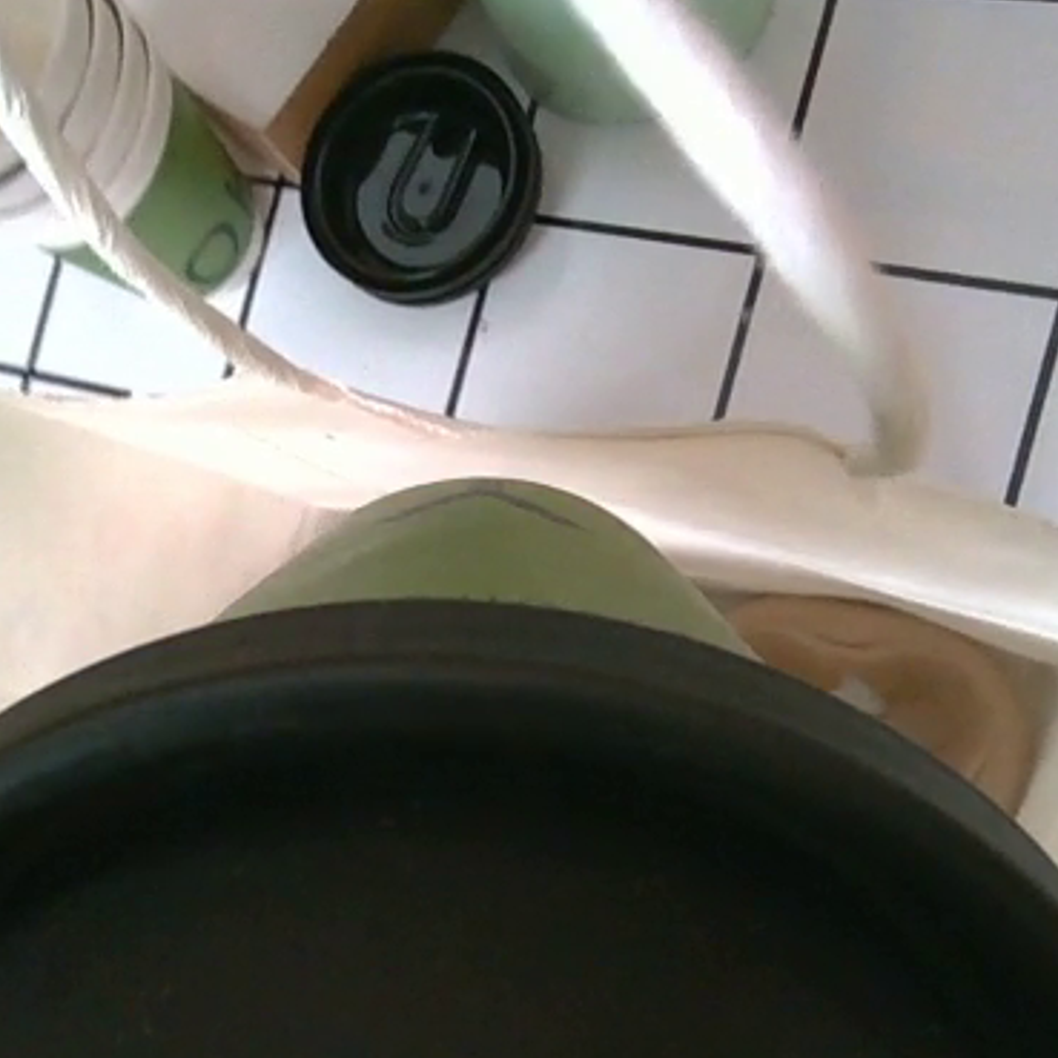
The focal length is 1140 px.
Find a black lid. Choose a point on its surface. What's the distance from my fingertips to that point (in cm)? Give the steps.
Where the fingertips would meet: pixel (434, 1052), depth ~ 9.3 cm
Black lid: pixel (425, 170), depth ~ 43.0 cm
Ahead = object depth - fingertip depth = 43.0 - 9.3 = 33.7 cm
Right of the fingertips ~ 0.4 cm
Down from the fingertips ~ -21.1 cm
Distance = sqrt(ahead**2 + right**2 + down**2) = sqrt(33.7**2 + 0.4**2 + (-21.1)**2) = 39.8 cm
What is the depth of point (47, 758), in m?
0.06
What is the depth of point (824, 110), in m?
0.40
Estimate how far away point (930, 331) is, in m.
0.39
